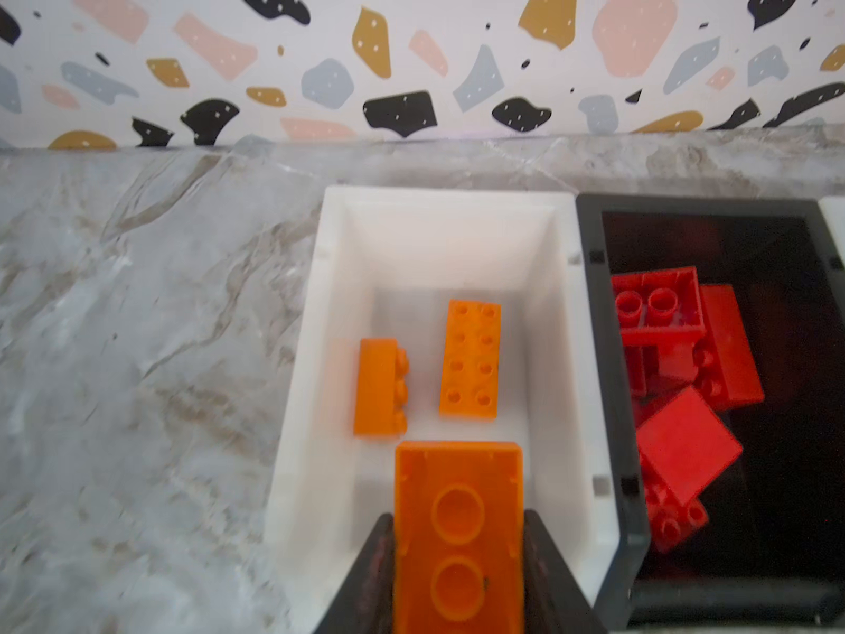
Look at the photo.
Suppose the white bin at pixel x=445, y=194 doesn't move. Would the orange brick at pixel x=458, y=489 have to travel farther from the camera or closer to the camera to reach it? Farther.
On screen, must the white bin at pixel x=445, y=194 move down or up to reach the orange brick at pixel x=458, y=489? Down.
